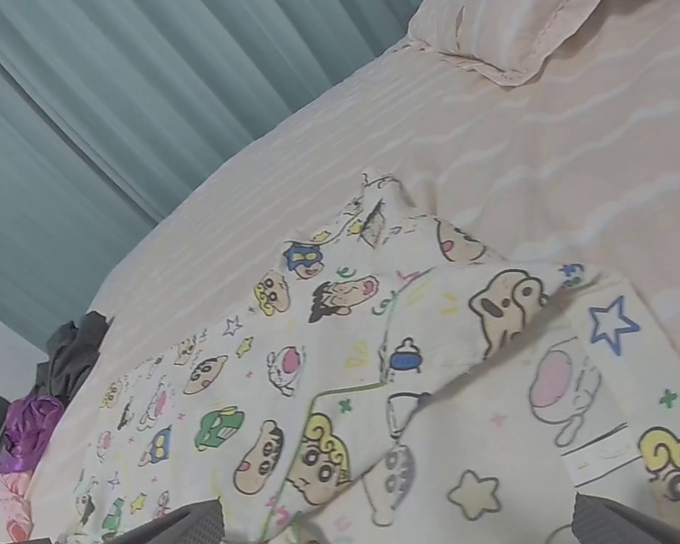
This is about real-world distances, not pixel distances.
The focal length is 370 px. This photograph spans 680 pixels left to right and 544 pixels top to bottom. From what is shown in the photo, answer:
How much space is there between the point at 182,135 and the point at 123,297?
0.89 metres

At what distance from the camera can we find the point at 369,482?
6.83 inches

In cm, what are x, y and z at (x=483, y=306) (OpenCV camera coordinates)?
(7.1, 1.7, 17.6)

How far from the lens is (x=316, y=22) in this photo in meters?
1.34

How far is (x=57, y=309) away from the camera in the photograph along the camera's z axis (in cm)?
205.0

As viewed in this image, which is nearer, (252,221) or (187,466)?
(187,466)

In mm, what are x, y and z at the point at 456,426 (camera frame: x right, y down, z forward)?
(56, 74, 163)

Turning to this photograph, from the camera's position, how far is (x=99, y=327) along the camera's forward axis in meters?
0.83

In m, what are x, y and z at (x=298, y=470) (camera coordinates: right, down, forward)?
(-0.025, 0.107, 0.187)

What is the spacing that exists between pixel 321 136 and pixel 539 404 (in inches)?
27.66

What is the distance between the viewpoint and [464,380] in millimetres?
179

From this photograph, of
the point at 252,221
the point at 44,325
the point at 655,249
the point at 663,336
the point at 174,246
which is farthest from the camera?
the point at 44,325

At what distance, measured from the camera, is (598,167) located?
0.22 m

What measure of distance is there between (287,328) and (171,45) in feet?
5.08

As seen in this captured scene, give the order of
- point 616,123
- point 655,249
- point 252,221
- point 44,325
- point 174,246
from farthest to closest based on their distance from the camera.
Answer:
point 44,325
point 174,246
point 252,221
point 616,123
point 655,249

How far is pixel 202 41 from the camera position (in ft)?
4.46

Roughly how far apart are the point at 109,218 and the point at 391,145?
5.875 ft

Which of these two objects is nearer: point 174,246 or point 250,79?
point 174,246

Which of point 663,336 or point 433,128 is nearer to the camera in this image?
point 663,336

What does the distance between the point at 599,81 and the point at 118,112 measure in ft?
5.85

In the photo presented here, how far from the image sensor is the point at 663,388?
108 mm

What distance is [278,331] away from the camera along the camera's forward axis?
0.33 metres

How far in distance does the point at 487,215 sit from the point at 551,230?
0.05 metres
